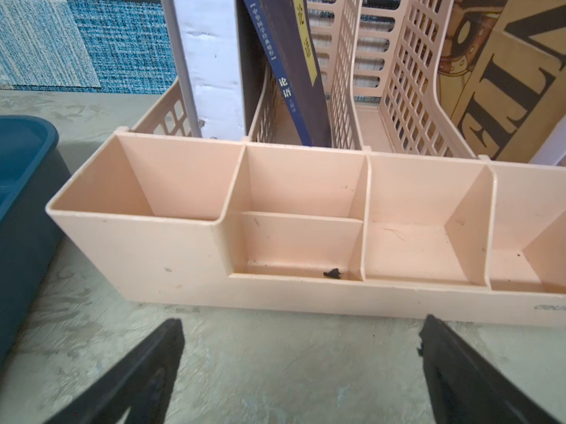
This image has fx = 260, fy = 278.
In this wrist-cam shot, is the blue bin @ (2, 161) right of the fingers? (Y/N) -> N
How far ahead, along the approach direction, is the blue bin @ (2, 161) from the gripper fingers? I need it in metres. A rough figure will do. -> 0.15m
